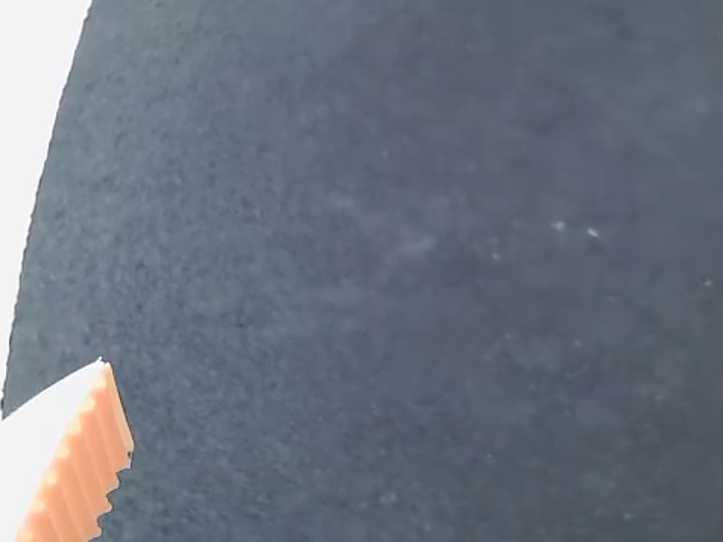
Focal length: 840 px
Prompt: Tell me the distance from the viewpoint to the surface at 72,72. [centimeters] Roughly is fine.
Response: about 50 cm

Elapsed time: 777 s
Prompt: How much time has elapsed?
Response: The elapsed time is 777 seconds.

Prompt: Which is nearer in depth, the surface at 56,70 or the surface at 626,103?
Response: the surface at 626,103

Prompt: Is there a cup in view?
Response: No, there is no cup in view.

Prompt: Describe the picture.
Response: A ridged orange gripper finger pokes in at the lower left over a plain dark blue-grey surface with a few pale specks, with white areas along the left edge.

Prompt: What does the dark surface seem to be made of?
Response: Dark fabric or felt-like material

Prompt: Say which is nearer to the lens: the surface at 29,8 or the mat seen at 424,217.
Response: the mat seen at 424,217

